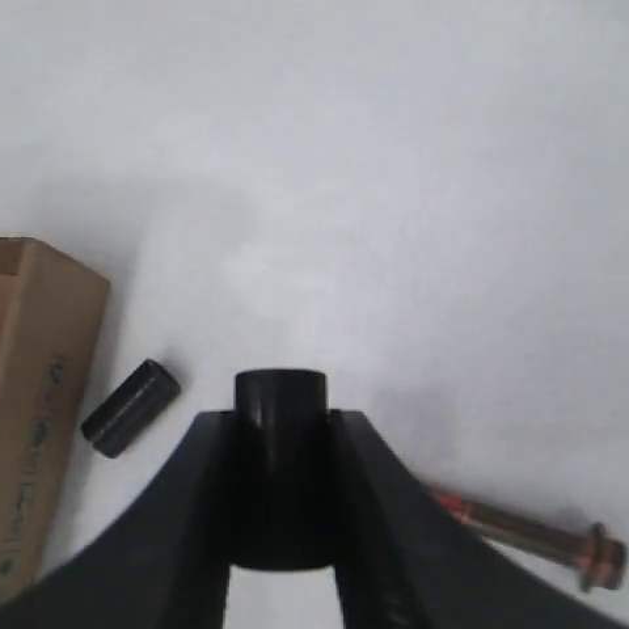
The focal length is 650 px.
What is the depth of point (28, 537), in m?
0.228
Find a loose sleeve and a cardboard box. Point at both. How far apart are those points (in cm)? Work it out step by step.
Loose sleeve: at (130, 406), depth ≈ 22.9 cm
Cardboard box: at (16, 380), depth ≈ 20.9 cm
Offset in the image plane ≈ 3.4 cm
Depth offset = 22.9 - 20.9 = 2.0 cm
Distance = √(offset in the image plane² + depth offset²) = √(3.4² + 2.0²) = 3.9 cm
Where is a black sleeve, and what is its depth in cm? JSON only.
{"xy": [279, 492], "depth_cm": 10.5}
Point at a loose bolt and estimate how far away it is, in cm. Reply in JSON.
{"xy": [533, 537], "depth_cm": 20.0}
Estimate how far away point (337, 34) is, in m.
0.264
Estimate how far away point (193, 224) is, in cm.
25.7
